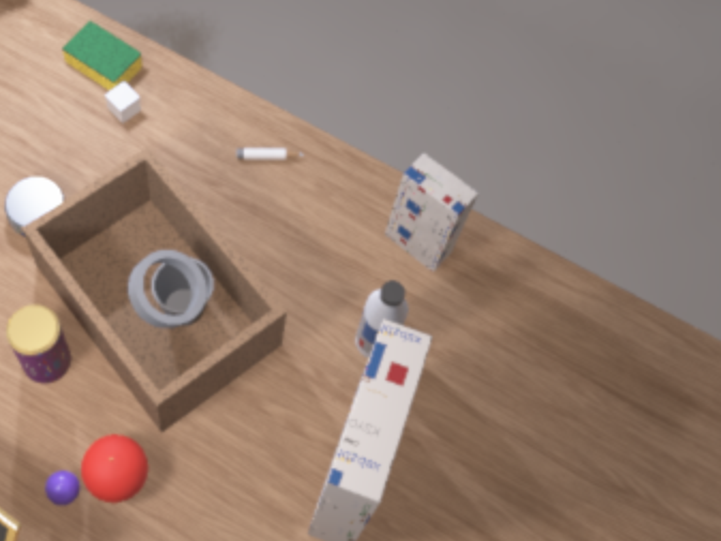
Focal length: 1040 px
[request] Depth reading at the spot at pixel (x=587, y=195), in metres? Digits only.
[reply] 2.50
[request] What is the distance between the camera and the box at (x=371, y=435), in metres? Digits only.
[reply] 1.08
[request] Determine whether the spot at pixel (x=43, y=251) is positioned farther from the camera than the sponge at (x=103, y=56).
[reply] No.
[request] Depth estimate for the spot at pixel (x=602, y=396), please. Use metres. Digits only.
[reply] 1.43
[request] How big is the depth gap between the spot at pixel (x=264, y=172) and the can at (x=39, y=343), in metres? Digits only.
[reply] 0.28
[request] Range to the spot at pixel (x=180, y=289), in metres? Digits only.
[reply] 1.42
